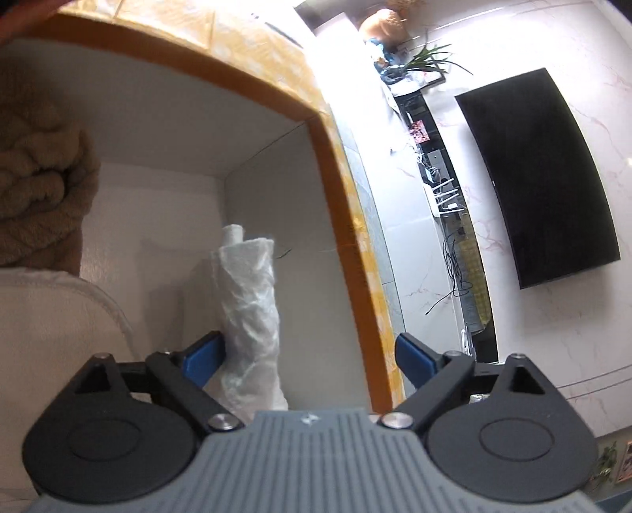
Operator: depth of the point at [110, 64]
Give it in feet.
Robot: Somewhere near 0.3 ft.
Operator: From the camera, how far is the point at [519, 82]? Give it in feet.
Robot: Approximately 3.8 ft.
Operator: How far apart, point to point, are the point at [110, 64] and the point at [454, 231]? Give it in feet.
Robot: Best guess: 5.8 ft.
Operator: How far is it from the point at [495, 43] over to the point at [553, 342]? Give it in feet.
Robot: About 6.3 ft apart.
